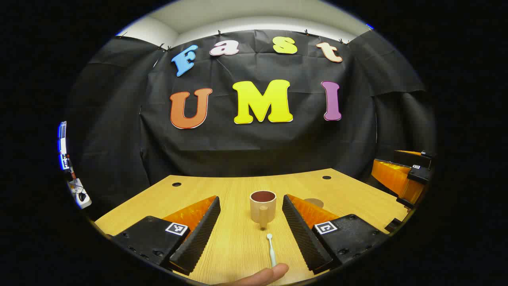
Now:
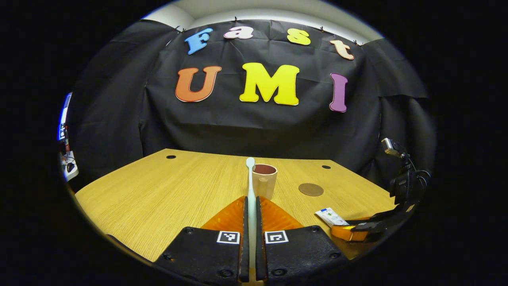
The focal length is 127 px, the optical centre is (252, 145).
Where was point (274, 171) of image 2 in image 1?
[273, 196]
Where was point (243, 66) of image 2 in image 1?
[234, 86]
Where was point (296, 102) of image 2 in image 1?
[290, 118]
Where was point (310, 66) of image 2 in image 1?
[299, 77]
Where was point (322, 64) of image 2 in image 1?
[312, 73]
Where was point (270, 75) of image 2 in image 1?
[262, 93]
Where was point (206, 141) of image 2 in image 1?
[208, 165]
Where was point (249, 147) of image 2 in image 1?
[249, 168]
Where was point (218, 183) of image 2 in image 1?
[226, 209]
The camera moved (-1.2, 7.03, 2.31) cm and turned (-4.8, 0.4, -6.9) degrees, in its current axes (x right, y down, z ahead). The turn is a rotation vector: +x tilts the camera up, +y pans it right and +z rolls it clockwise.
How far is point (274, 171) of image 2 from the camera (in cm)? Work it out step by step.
In image 1: (273, 196)
Lens distortion: too large to triangulate
Estimated depth ≈ 31.6 cm
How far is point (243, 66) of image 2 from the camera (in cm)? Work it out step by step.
In image 1: (234, 86)
Lens distortion: too large to triangulate
Estimated depth ≈ 62.7 cm
